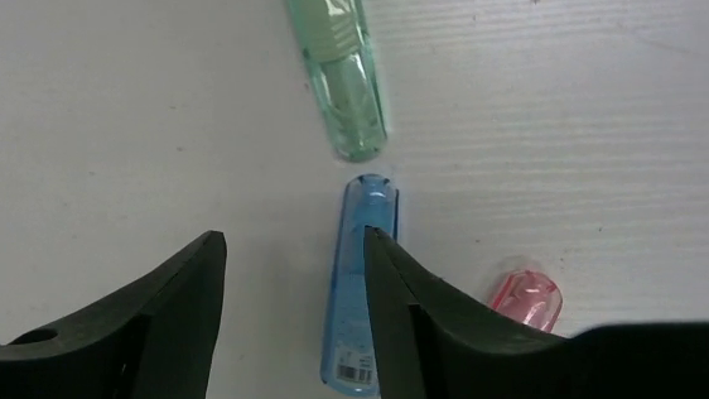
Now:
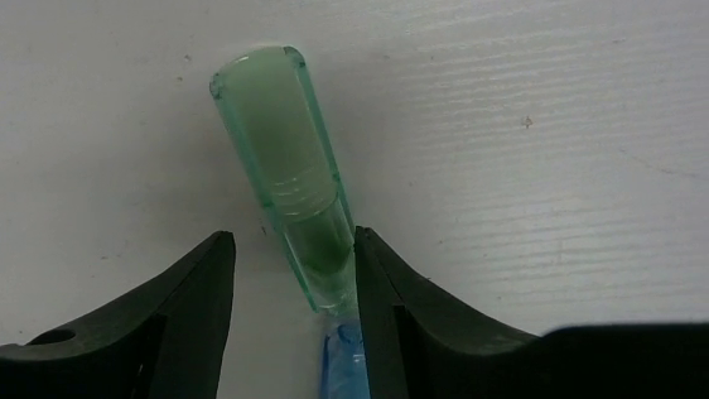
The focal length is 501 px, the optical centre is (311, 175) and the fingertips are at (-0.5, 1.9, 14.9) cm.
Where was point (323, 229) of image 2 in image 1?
[349, 72]
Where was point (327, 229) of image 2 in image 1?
[352, 74]
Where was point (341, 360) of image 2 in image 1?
[358, 199]
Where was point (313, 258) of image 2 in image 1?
[339, 100]
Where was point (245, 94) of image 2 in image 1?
out of view
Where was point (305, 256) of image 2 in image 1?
[333, 99]
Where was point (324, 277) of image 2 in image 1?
[351, 116]
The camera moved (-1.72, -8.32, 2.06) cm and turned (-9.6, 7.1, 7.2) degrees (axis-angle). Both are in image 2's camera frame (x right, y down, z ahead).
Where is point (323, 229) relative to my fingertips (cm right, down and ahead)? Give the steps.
Same point in image 1: (349, 72)
Lens distortion: small
With the camera's turn undone = (349, 72) rotated by (9.6, -7.1, -7.2) degrees = (268, -20)
Shift in y = -20 − 229 = -249 px
Pixels from centre = -20 − 175 = -195 px
Depth = (focal length × move down − pixels from centre × move ahead) ÷ shift = (501 × (-8.32) − (-195) × 2.06) ÷ (-249) = (-4168.32 − (-401.7)) ÷ (-249) = -3766.62 ÷ (-249) = 15.1 cm
Right of the camera = (x − centre x) × depth ÷ focal length = (323 − 311) × 15.1 ÷ 501 = 0.4 cm
Down from the camera = (y − centre y) × depth ÷ focal length = (229 − 175) × 15.1 ÷ 501 = 1.6 cm
From the fingertips = (right, down, depth) − fingertips = (0.4, 1.6, 15.1) − (-0.5, 1.9, 14.9) = (0.9, -0.3, 0.2) cm
Between the fingers? yes
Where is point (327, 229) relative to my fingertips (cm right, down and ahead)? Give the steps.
Same point in image 1: (352, 74)
Lens distortion: small
With the camera's turn undone = (352, 74) rotated by (9.6, -7.1, -7.2) degrees = (271, -18)
Shift in y = -18 − 229 = -247 px
Pixels from centre = -18 − 175 = -193 px
Depth = (focal length × move down − pixels from centre × move ahead) ÷ shift = (501 × (-8.32) − (-193) × 2.06) ÷ (-247) = (-4168.32 − (-397.58)) ÷ (-247) = -3770.74 ÷ (-247) = 15.3 cm
Right of the camera = (x − centre x) × depth ÷ focal length = (327 − 311) × 15.3 ÷ 501 = 0.5 cm
Down from the camera = (y − centre y) × depth ÷ focal length = (229 − 175) × 15.3 ÷ 501 = 1.6 cm
From the fingertips = (right, down, depth) − fingertips = (0.5, 1.6, 15.3) − (-0.5, 1.9, 14.9) = (1.0, -0.3, 0.4) cm
Between the fingers? yes
